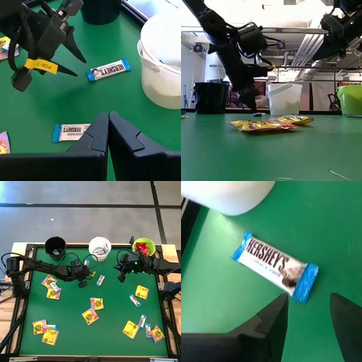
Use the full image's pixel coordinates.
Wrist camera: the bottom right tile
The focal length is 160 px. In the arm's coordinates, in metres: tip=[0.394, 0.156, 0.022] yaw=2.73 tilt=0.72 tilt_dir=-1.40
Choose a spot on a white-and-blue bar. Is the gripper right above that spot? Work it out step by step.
White-and-blue bar: pixel (275, 266)
Where the gripper would land: (323, 303)
Error right in the picture ≈ -0.040 m
Error up in the picture ≈ 0.033 m
Picture right, in the arm's axes = (cos(yaw), sin(yaw)) = (cos(2.73), sin(2.73)) = (-0.916, 0.400)
Picture up, in the arm's axes = (-sin(yaw), cos(yaw)) = (-0.400, -0.916)
Move = error right · picture right + error up · picture up = -0.040 · (-0.916, 0.400) + 0.033 · (-0.400, -0.916) = (0.023, -0.046) m
Target = tip + move = (0.394, 0.156) + (0.023, -0.046) = (0.417, 0.110) m
Length of the move = √(0.023² + (-0.046)²) = 0.051 m
Lined up (within 0.02 m)? 0.051 ≥ 0.02, so no
